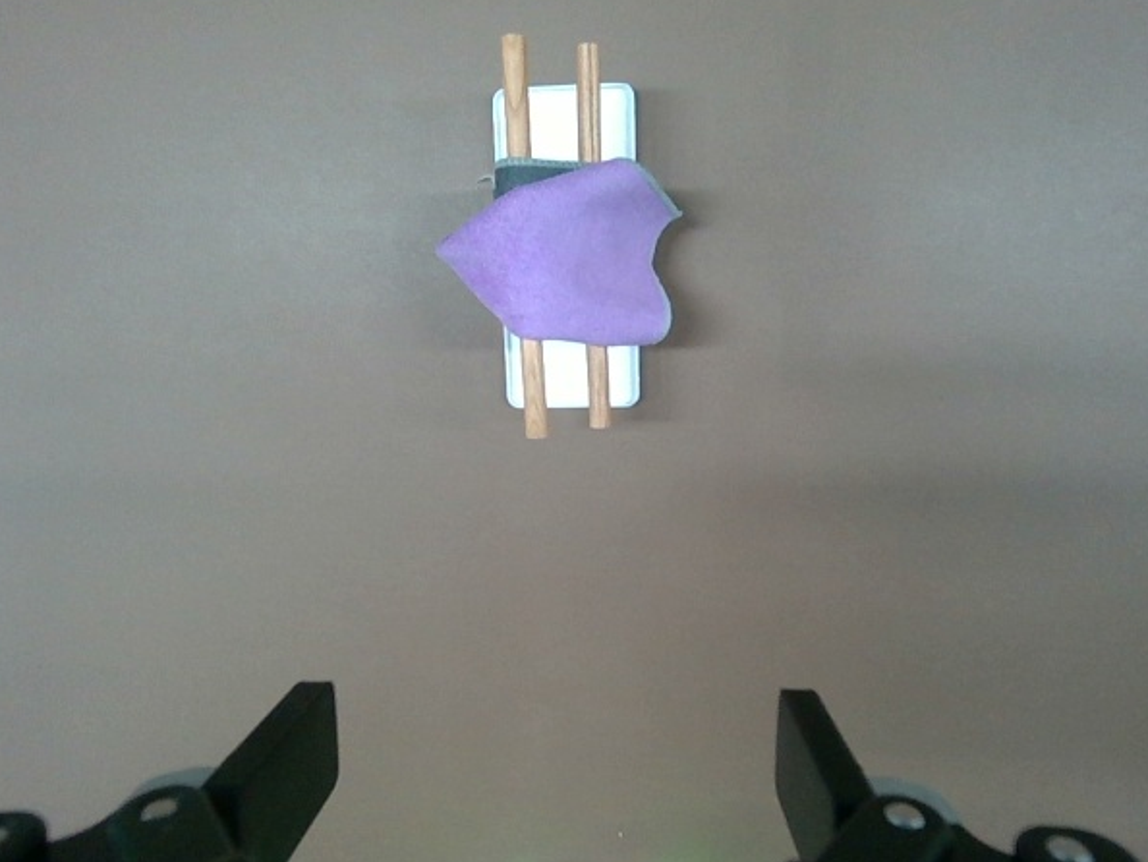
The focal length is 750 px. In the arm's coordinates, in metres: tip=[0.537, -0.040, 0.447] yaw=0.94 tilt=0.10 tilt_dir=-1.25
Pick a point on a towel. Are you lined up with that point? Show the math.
Towel: pixel (561, 267)
Where the gripper would land: (628, 427)
Error right in the image: about -0.033 m
Error up in the image: about 0.118 m
Image right, in the arm's axes = (cos(yaw), sin(yaw)) = (cos(0.94), sin(0.94)) = (0.590, 0.808)
Image up, in the arm's axes = (-sin(yaw), cos(yaw)) = (-0.808, 0.590)
Move = error right * image right + error up * image up = -0.033 * (0.590, 0.808) + 0.118 * (-0.808, 0.590) = (-0.115, 0.043) m
Target = tip + move = (0.537, -0.040) + (-0.115, 0.043) = (0.422, 0.003) m
Distance to move = sqrt((-0.115)^2 + 0.043^2) = 0.123 m
Lined up (within 0.02 m)? 0.123 >= 0.02, so no
